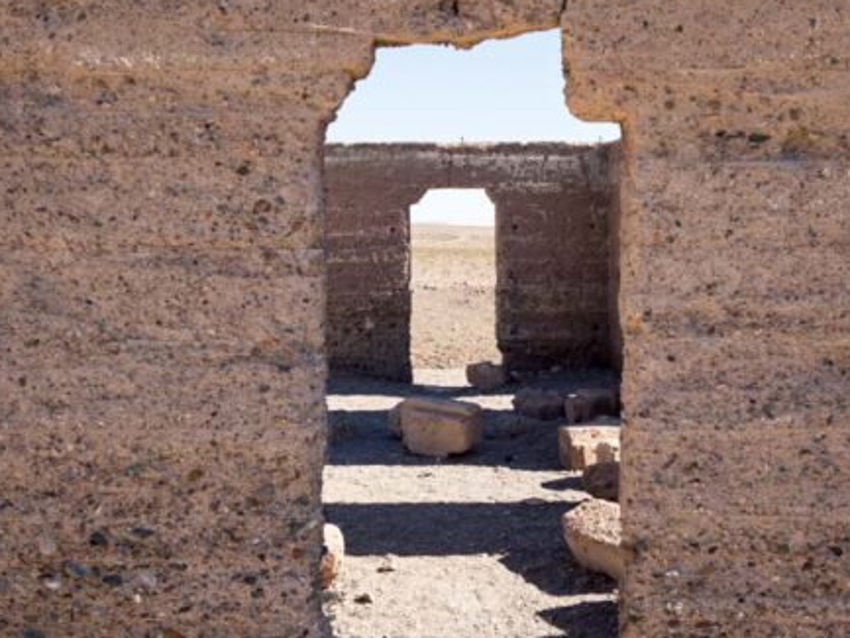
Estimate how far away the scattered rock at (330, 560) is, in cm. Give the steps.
Edges: (334, 524), (329, 589)
True size ≈ 32.7 cm
Size in the image = √((334 - 329)² + (589 - 524)²) = 65 px
Focal length ≈ 1050 px
Distance = focal length · true size / size in the image = 1050 · 32.7 / 65 = 528.2 cm
